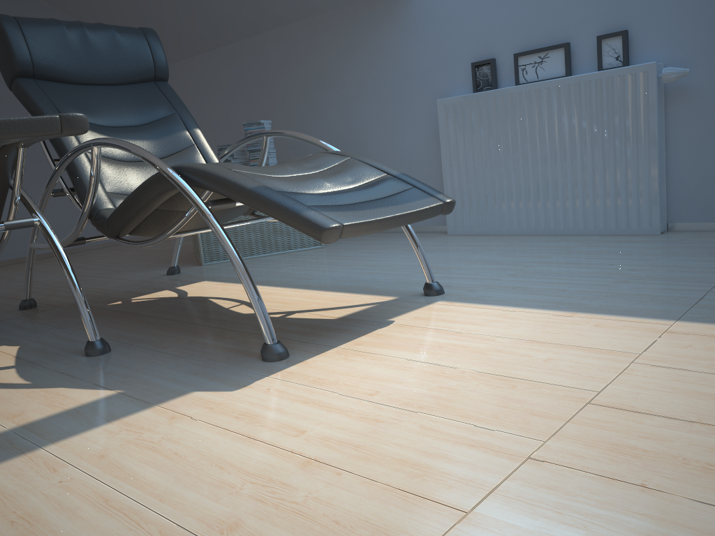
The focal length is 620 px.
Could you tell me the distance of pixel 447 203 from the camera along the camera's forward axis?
197 cm

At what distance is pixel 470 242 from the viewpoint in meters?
3.36

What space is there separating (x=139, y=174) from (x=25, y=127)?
116 centimetres

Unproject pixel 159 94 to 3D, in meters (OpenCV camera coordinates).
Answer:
(-0.93, -0.82, 2.92)

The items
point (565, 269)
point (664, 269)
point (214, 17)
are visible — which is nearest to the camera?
point (664, 269)

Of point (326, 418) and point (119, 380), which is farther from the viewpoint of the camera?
point (119, 380)

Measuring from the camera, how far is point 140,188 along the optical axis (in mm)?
2028

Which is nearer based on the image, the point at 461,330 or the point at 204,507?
the point at 204,507

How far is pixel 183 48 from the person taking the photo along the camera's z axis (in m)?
5.11

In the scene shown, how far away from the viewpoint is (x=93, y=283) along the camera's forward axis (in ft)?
11.0

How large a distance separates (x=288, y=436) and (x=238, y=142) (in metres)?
1.87

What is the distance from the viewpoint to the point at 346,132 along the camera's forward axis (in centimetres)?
427

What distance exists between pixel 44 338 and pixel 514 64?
262 cm

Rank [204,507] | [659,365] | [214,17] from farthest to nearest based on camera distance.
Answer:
[214,17]
[659,365]
[204,507]

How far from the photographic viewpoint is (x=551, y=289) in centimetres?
211

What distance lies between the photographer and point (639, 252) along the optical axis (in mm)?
2593

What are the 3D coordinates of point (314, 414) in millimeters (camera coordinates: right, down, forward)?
(-88, 302, 1274)

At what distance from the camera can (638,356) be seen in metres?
1.40

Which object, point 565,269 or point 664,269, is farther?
point 565,269

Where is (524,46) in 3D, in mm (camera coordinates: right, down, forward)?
(894, -1190, 3323)

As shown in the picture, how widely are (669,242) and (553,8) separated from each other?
1.35 meters

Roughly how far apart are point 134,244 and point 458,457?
5.06ft

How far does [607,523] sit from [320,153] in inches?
66.5
